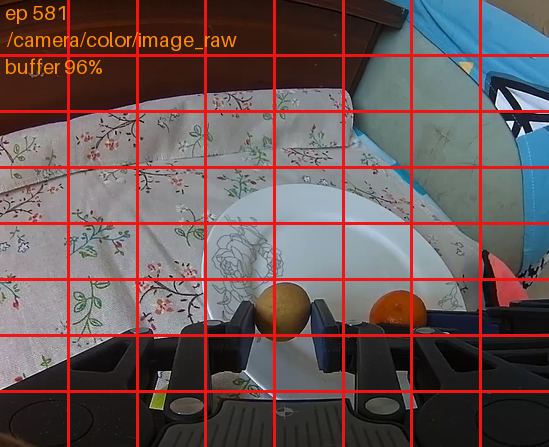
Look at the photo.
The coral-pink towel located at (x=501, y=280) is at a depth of 245 millimeters.
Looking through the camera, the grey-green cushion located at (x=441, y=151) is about 345 millimeters away.
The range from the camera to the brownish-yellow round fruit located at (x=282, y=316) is 140 millimeters.
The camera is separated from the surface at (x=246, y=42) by 288 millimeters.
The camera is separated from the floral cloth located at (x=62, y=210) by 215 millimeters.
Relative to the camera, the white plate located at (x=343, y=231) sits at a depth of 270 millimeters.
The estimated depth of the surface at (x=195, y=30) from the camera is 253 millimeters.
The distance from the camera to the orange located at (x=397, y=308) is 168 millimeters.
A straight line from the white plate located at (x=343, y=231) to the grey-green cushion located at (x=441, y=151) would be 180 millimeters long.
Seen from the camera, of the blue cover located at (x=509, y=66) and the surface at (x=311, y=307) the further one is the blue cover located at (x=509, y=66).
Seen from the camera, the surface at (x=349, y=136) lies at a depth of 382 millimeters.
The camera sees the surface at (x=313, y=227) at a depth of 263 millimeters.
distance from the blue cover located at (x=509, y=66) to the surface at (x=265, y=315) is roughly 327 millimeters
